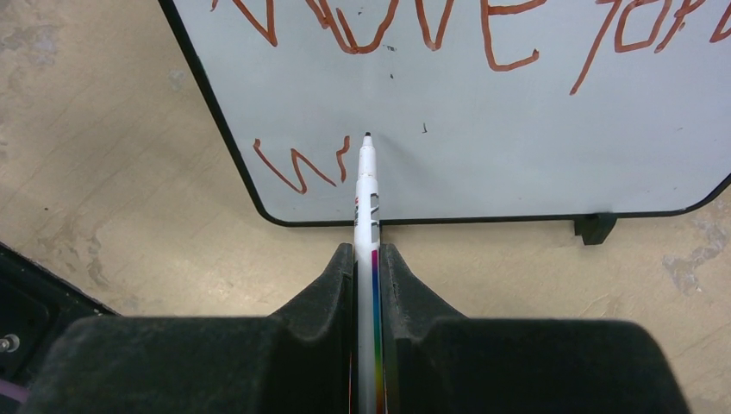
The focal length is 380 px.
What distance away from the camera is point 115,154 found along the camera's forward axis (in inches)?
11.39

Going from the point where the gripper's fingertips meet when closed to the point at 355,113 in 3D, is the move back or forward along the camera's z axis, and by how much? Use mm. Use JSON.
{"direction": "forward", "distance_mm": 37}

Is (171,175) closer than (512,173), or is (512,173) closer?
(512,173)

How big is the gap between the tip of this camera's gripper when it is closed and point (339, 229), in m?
0.14

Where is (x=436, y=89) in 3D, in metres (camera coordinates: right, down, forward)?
(0.030, -0.058, 0.175)

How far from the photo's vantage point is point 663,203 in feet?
0.78

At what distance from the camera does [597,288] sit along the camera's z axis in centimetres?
28.3

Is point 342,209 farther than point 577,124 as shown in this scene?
Yes

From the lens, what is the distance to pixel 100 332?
0.03 m

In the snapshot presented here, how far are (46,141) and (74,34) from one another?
8.8cm

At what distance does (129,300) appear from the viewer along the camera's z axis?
0.28m

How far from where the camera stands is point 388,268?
0.11 m

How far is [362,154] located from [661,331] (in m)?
0.28

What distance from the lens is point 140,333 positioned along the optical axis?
3.3cm

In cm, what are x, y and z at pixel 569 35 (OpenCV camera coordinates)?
(8.2, -7.4, 15.4)

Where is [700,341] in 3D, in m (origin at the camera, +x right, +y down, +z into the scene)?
(0.248, 0.097, 0.280)

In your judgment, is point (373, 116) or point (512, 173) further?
point (512, 173)

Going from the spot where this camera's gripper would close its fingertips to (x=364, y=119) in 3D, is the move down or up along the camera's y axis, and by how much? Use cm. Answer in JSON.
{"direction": "up", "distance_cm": 6.3}

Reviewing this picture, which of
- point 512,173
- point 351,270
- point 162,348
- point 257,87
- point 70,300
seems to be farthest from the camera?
point 70,300

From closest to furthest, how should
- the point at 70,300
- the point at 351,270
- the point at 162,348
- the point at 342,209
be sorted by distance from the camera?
the point at 162,348, the point at 351,270, the point at 342,209, the point at 70,300

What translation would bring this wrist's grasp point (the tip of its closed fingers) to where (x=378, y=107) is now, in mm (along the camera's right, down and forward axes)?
(5, -67, 34)

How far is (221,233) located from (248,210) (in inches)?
1.07

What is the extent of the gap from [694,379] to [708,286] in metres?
0.07

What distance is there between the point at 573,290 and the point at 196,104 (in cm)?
32.3

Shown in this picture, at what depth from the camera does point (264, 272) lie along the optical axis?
0.937ft

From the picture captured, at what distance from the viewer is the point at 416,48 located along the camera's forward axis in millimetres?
160

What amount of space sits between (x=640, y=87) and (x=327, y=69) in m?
0.15
